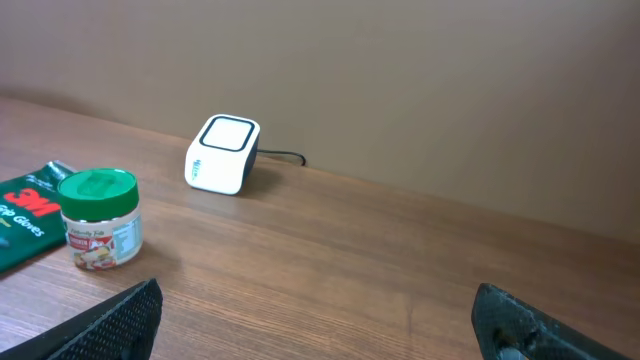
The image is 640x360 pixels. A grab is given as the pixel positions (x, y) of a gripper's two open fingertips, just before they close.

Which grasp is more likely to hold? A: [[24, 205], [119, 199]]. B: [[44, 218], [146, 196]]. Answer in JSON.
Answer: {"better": "B", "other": "finger_hits_object"}

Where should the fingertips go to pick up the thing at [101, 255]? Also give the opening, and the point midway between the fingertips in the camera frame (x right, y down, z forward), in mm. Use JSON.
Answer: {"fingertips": [[47, 217], [149, 203]], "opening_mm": 86, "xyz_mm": [-215, 31, 323]}

